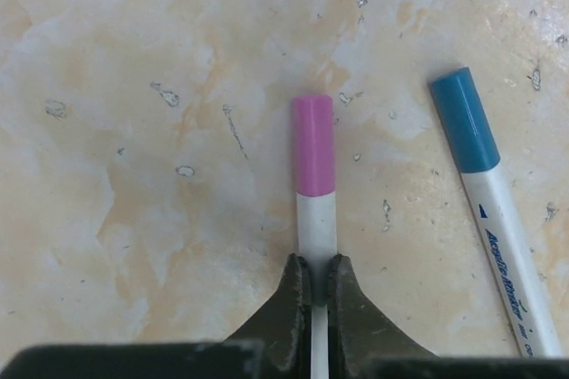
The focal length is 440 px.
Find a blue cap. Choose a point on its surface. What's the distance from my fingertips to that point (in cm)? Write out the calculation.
Where the fingertips would meet: pixel (322, 267), depth ≈ 14.9 cm
Blue cap: pixel (450, 89), depth ≈ 12.7 cm
Ahead = object depth - fingertip depth = 12.7 - 14.9 = -2.2 cm
Right of the fingertips ≈ 3.7 cm
Down from the fingertips ≈ -5.5 cm
Straight-line distance = sqrt(ahead^2 + right^2 + down^2) = sqrt((-2.2)^2 + 3.7^2 + (-5.5)^2) = 7.0 cm
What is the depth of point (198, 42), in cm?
13.5
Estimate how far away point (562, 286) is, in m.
0.149
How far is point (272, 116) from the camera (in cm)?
14.0
